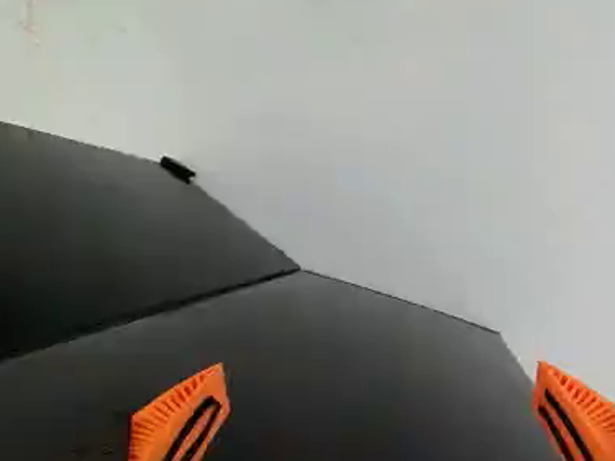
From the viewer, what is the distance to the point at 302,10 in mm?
934

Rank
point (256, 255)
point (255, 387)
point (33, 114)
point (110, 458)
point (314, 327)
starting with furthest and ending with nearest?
point (33, 114) > point (256, 255) > point (314, 327) > point (255, 387) > point (110, 458)

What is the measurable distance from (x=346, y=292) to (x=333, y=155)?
31.8 centimetres

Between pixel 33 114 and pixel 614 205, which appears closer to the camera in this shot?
pixel 614 205

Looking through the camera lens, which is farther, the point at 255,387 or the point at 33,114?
the point at 33,114

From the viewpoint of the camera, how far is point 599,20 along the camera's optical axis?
74.7 centimetres

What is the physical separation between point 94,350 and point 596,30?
985 mm

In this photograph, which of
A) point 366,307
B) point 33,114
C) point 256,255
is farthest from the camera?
point 33,114

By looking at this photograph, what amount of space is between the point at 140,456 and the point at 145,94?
1054mm

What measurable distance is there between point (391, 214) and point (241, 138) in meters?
0.387

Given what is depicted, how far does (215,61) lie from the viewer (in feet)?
3.270

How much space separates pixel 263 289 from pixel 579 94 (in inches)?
28.92

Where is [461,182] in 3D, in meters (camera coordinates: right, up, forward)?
(0.332, 0.103, 0.821)

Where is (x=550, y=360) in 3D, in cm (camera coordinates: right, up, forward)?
(52.9, -28.0, 75.0)

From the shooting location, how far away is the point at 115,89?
1.078 meters

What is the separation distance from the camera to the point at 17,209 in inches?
18.35

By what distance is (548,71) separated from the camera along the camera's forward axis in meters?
0.774

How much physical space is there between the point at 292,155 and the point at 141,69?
0.417 m

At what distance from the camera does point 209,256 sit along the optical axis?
0.666 m

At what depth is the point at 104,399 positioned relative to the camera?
0.870ft

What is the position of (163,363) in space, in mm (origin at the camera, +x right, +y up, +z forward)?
(-115, -109, 328)

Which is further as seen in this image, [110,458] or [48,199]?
[48,199]

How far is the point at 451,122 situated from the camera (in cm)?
83.0
